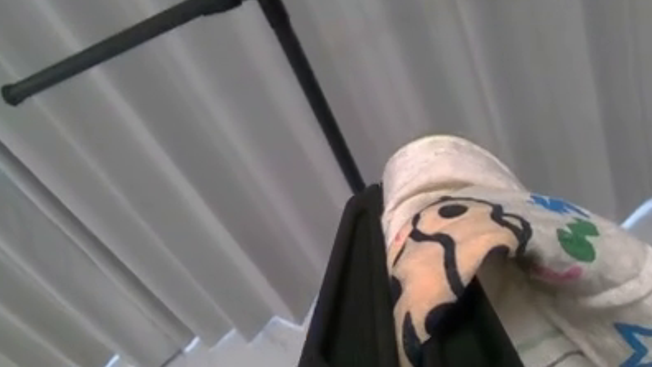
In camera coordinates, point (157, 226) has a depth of 1.52 m.
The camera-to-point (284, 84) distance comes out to 1.27 m.
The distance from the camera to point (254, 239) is 1.57 m.
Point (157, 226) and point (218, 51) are 0.56 m apart.
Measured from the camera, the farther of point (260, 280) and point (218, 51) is point (260, 280).
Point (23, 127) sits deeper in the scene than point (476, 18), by 0.18 m.
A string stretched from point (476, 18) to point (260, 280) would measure 0.97 m.
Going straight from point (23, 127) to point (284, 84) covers 0.66 m.
